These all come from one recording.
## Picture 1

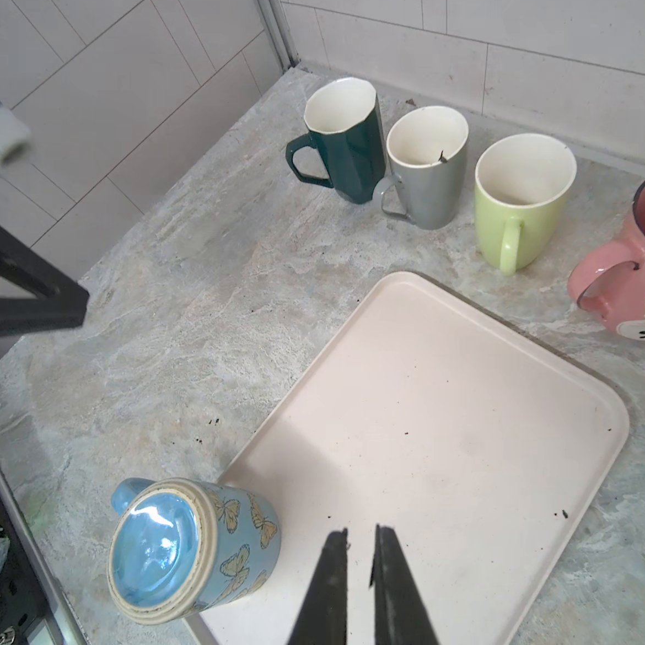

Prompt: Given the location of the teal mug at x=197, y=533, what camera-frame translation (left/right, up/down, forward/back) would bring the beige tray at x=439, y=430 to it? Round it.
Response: Left 18 cm, down 4 cm and back 10 cm

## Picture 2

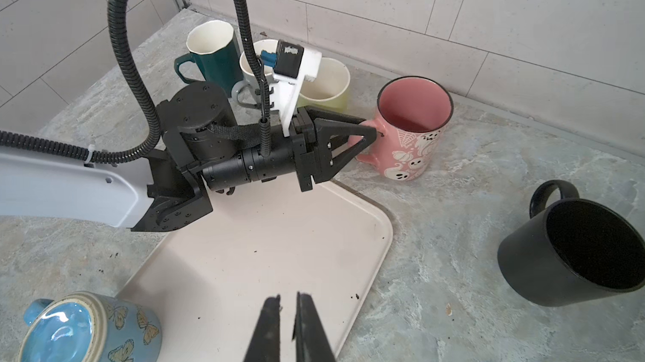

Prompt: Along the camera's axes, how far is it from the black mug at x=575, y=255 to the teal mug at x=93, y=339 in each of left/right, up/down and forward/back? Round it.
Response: Left 50 cm, down 5 cm and back 6 cm

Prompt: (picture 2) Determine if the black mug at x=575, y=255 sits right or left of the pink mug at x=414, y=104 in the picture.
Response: Right

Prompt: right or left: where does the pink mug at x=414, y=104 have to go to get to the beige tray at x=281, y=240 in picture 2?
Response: Left

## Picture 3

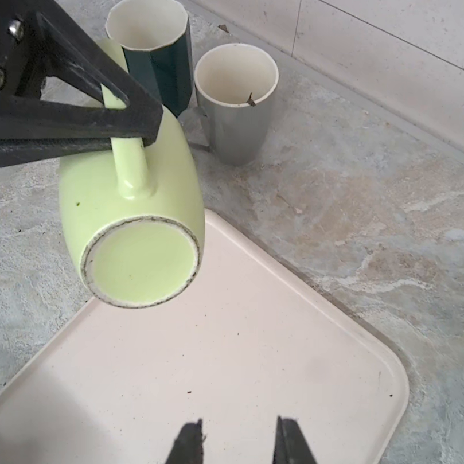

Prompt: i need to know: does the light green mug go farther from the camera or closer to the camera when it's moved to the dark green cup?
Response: Farther

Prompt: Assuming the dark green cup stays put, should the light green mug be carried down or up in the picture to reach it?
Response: Up

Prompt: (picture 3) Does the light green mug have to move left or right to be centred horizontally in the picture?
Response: Right

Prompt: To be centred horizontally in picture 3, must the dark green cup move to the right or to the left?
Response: Right

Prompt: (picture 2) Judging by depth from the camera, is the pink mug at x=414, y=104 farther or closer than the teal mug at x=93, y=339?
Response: Farther

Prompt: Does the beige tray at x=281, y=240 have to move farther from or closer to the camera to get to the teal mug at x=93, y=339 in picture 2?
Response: Closer

